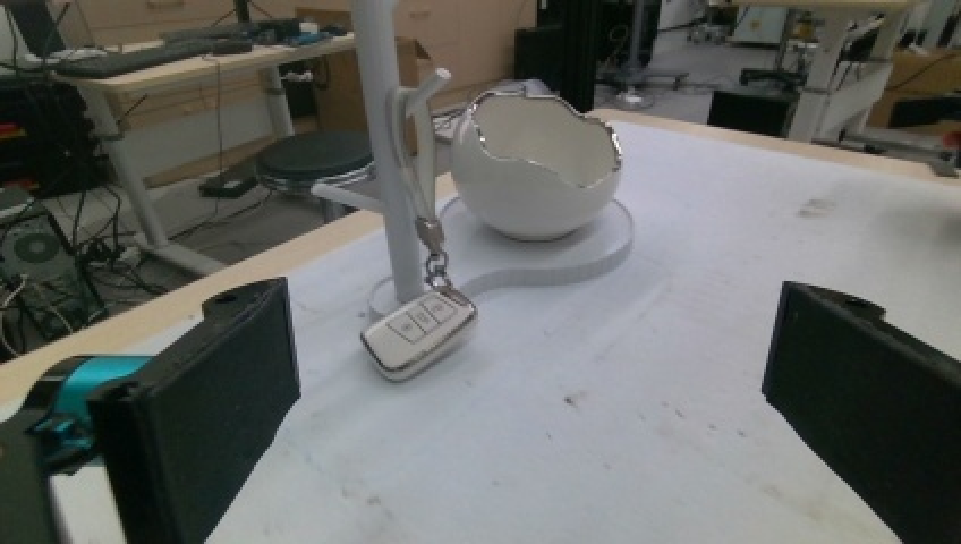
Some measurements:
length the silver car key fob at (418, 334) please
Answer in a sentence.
My estimate is 6.8 cm.
